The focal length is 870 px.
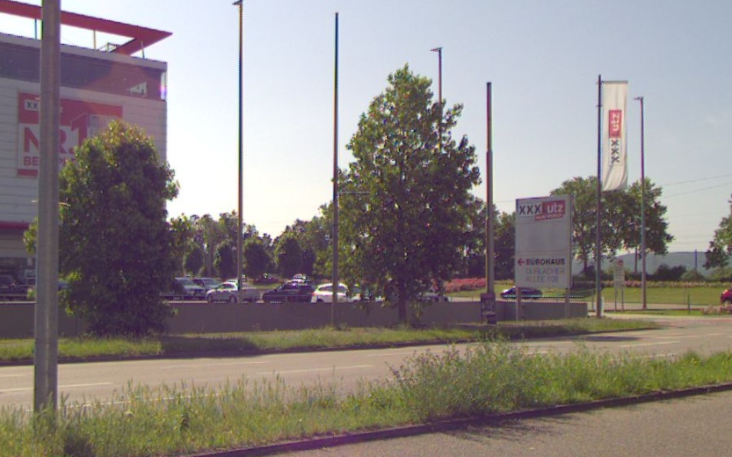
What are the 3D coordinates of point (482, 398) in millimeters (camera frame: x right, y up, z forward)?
(1179, -1692, 9100)

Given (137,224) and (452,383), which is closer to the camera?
(452,383)

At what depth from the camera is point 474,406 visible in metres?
8.86

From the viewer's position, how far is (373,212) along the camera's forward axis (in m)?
33.7

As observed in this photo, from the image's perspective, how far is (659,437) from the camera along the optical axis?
7839mm

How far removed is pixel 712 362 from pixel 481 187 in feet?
81.7

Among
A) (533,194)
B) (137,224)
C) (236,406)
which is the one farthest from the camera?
(533,194)

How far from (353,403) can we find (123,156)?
19.0 metres

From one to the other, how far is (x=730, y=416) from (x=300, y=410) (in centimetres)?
434

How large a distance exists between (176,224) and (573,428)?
21943mm

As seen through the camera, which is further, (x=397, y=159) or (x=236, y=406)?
(x=397, y=159)

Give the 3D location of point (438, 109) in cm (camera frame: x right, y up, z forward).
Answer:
(279, 460, 3576)

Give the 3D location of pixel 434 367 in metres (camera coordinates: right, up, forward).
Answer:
(0.67, -1.34, 8.76)

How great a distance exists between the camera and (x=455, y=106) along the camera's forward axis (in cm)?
3554

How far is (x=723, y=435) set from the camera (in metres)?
8.10

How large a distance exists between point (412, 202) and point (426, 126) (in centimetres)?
338

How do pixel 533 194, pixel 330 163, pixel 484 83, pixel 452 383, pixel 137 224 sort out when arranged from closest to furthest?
pixel 452 383
pixel 137 224
pixel 330 163
pixel 484 83
pixel 533 194

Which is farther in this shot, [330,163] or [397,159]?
[397,159]

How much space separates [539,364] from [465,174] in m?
23.5

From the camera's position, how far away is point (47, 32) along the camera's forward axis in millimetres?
6900

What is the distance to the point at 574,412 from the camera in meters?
9.17

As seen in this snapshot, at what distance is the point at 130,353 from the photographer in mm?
19640

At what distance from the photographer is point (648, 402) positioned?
32.4 ft
